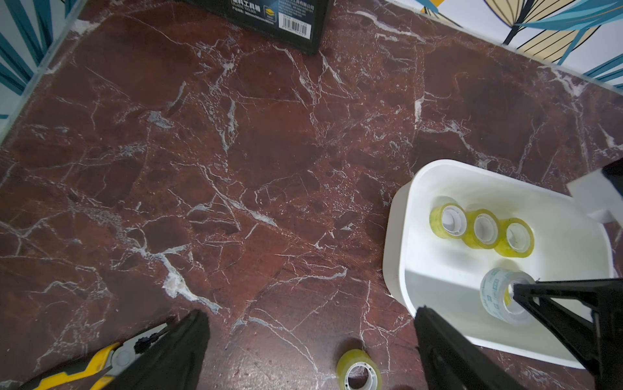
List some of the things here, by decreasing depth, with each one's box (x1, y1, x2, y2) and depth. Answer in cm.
yellow tape roll: [429, 203, 467, 239]; 29.1 cm
yellow tape roll: [495, 218, 534, 258]; 28.8 cm
yellow tape roll: [462, 209, 502, 249]; 28.3 cm
white plastic bin: [383, 160, 614, 368]; 27.5 cm
black toolbox: [184, 0, 334, 54]; 26.5 cm
yellow tape roll: [336, 349, 382, 390]; 23.3 cm
yellow black pliers: [18, 323, 167, 390]; 20.4 cm

